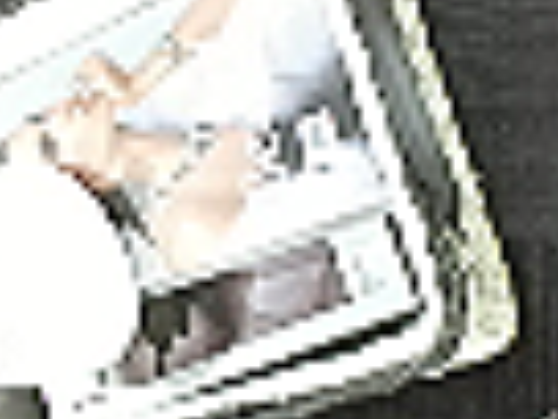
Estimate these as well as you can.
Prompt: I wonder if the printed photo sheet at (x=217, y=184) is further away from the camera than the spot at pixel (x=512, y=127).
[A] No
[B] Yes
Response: [A]

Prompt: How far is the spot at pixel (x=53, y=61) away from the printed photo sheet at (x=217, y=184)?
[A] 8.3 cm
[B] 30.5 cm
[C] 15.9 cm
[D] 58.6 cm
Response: [C]

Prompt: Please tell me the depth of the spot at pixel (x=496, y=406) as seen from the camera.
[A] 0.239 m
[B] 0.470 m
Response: [B]

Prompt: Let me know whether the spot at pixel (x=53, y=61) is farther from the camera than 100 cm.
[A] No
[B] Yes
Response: [A]

